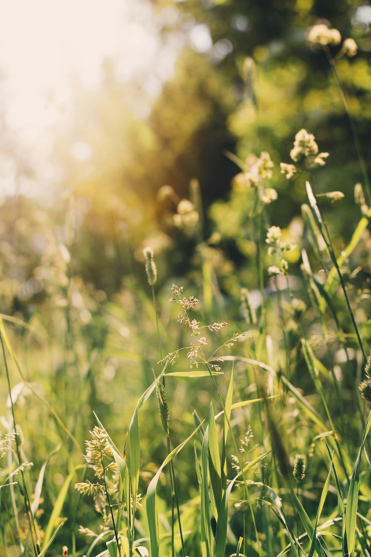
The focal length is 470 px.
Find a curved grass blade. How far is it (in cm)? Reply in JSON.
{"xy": [214, 460], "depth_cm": 39.0}
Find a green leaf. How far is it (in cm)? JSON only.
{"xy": [226, 432], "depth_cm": 39.9}
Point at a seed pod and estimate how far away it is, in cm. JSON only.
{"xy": [150, 266], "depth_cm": 42.7}
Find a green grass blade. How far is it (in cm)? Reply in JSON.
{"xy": [134, 458], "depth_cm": 39.0}
